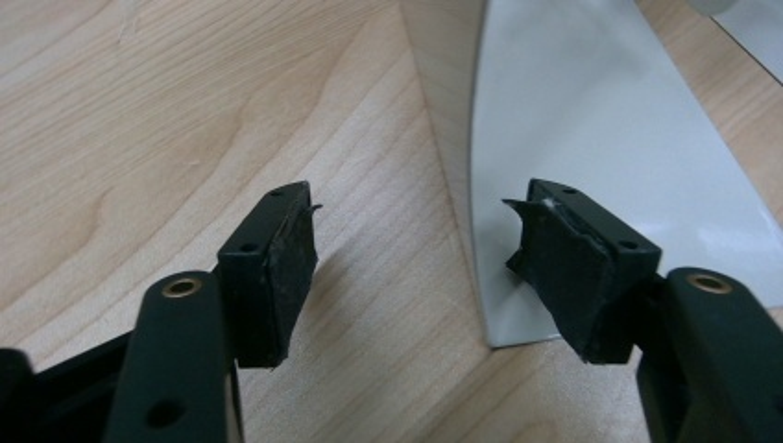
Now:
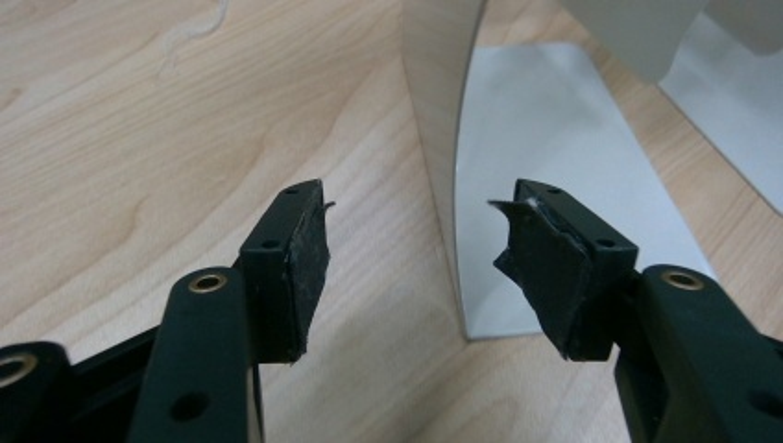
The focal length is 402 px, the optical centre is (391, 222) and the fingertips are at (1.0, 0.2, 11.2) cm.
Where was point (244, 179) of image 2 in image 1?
[220, 163]
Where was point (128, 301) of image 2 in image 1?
[91, 315]
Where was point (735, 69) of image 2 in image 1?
out of view
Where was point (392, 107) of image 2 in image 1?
[391, 65]
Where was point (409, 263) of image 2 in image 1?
[417, 254]
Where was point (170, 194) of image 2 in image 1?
[136, 185]
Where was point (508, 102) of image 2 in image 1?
[532, 52]
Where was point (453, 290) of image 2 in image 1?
[471, 287]
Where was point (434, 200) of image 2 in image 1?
[444, 177]
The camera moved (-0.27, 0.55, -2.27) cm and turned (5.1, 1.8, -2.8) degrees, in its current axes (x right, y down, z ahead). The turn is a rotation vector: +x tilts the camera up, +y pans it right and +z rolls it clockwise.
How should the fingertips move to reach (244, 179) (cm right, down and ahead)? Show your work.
In image 1: (220, 163)
Lens distortion: small
Without the rotation = (220, 163) rotated by (-5.1, -1.8, 2.8) degrees = (209, 190)
Disparity in x = 209 - 244 = -35 px
Pixels from centre = 209 - 391 = -182 px
Depth = (focal length × move right - pixels from centre × move ahead) / disparity = (402 × (-0.27) - (-182) × (-2.27)) / (-35) = (-108.54 - 413.14) / (-35) = -521.68 / (-35) = 14.9 cm
Right of the camera = (x - centre x) × depth / focal length = (244 - 391) × 14.9 / 402 = -5.4 cm
Down from the camera = (y - centre y) × depth / focal length = (179 - 222) × 14.9 / 402 = -1.6 cm
From the fingertips = (right, down, depth) - fingertips = (-5.4, -1.6, 14.9) - (1.0, 0.2, 11.2) = (-6.4, -1.8, 3.7) cm
Is that point where the fingertips would close? no
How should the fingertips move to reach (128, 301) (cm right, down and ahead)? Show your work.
In image 1: (91, 315)
Lens distortion: small
Without the rotation = (91, 315) rotated by (-5.1, -1.8, 2.8) degrees = (58, 340)
Disparity in x = 58 - 128 = -70 px
Pixels from centre = 58 - 391 = -333 px
Depth = (focal length × move right - pixels from centre × move ahead) / disparity = (402 × (-0.27) - (-333) × (-2.27)) / (-70) = (-108.54 - 755.91) / (-70) = -864.45 / (-70) = 12.3 cm
Right of the camera = (x - centre x) × depth / focal length = (128 - 391) × 12.3 / 402 = -8.0 cm
Down from the camera = (y - centre y) × depth / focal length = (301 - 222) × 12.3 / 402 = 2.4 cm
From the fingertips = (right, down, depth) - fingertips = (-8.0, 2.4, 12.3) - (1.0, 0.2, 11.2) = (-9.0, 2.2, 1.1) cm
Is that point where the fingertips would close? no
